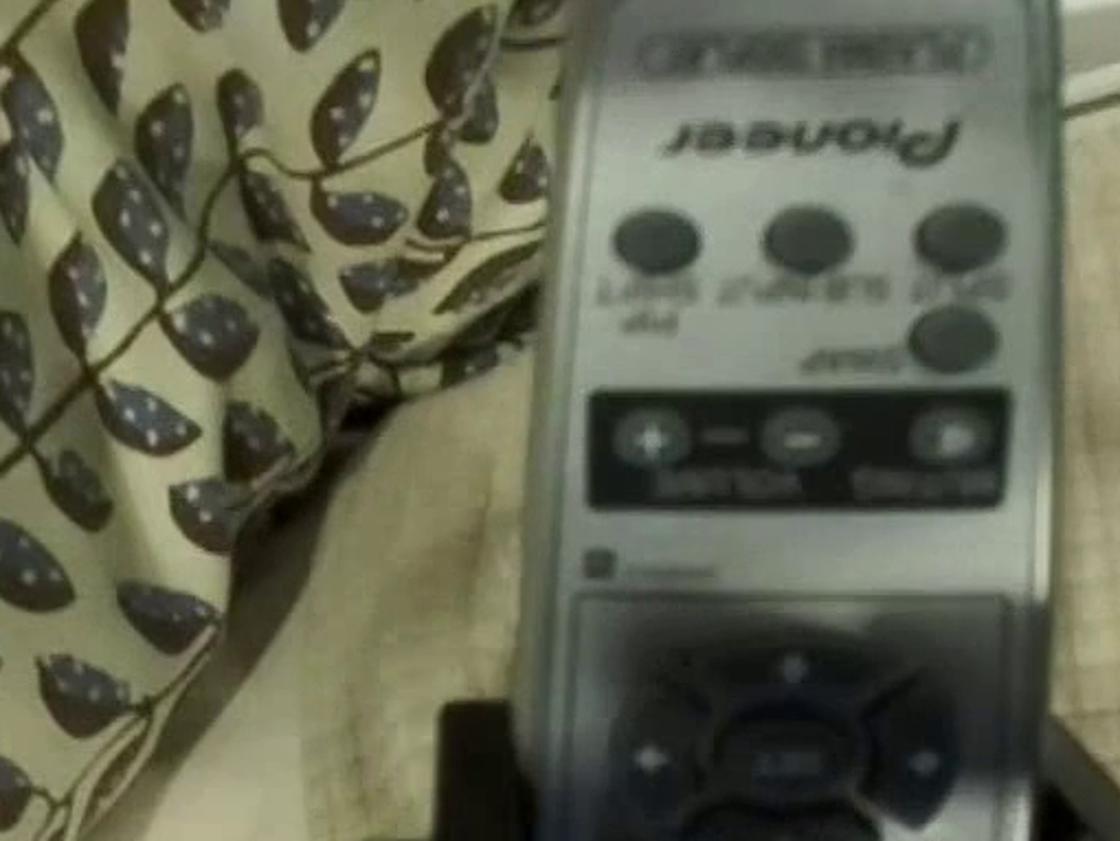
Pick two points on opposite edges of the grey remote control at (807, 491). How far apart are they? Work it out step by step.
True size ≈ 4.5 cm
Opposite edges: (529, 478), (1049, 503)
Apparent size = √((1049 - 529)² + (503 - 478)²) = 521 px
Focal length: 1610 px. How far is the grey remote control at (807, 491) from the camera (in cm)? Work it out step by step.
Depth = focal length · true size / apparent size = 1610 · 4.5 / 521 = 13.9 cm
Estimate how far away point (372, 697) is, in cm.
25.5
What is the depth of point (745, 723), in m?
0.142
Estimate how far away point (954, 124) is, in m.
0.137
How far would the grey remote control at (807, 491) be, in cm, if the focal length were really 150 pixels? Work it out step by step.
Depth = focal length · true size / apparent size = 150 · 4.5 / 521 = 1.3 cm
